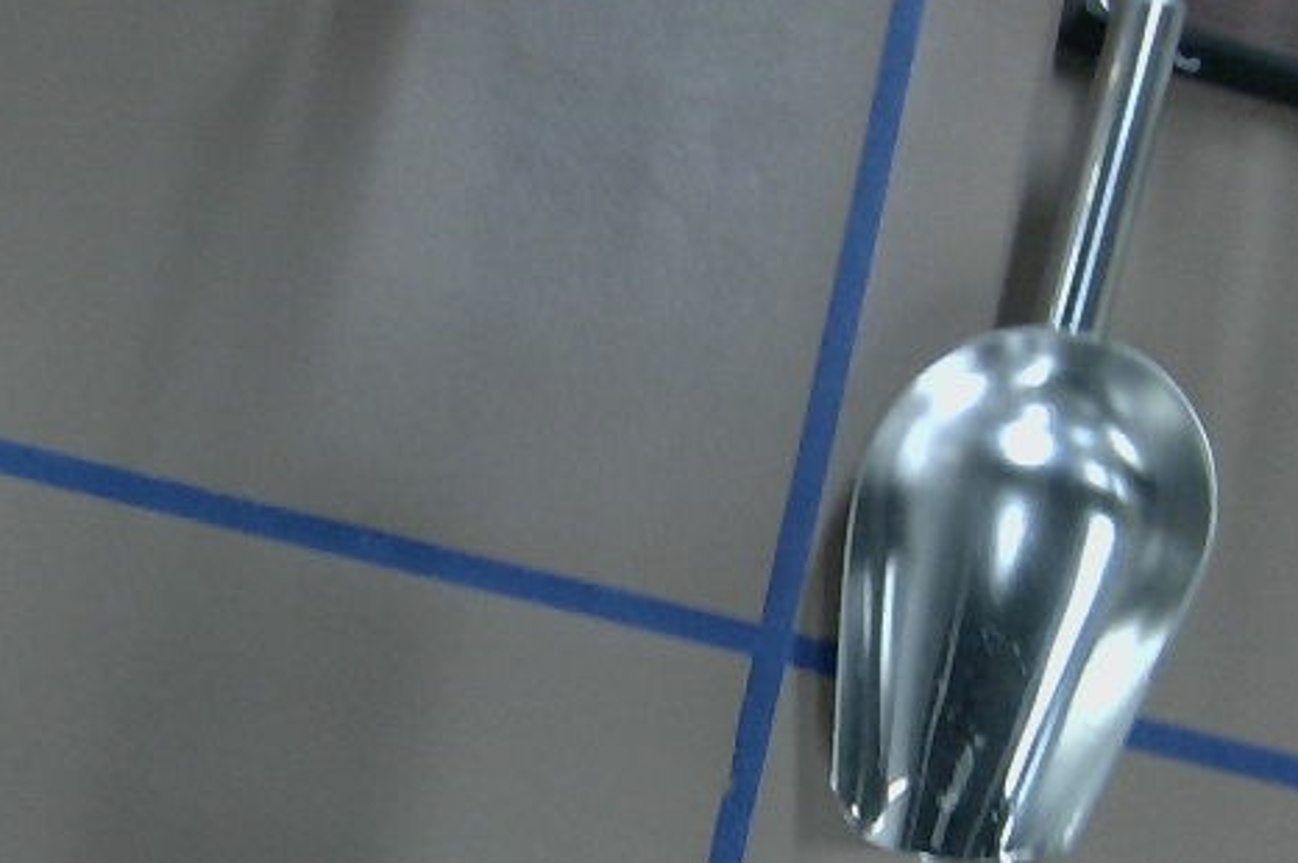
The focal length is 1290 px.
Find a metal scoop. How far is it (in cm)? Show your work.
Position in the image: (1031, 513)
Opposite edges: (926, 373), (1214, 506)
Apparent span = √((1214 - 926)² + (506 - 373)²) = 317 px
Physical span ≈ 8.5 cm
Distance = focal length × physical span / apparent span = 1290 × 8.5 / 317 = 34.6 cm
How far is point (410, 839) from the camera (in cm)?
36.9
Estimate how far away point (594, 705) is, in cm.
37.5
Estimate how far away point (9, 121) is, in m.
0.384
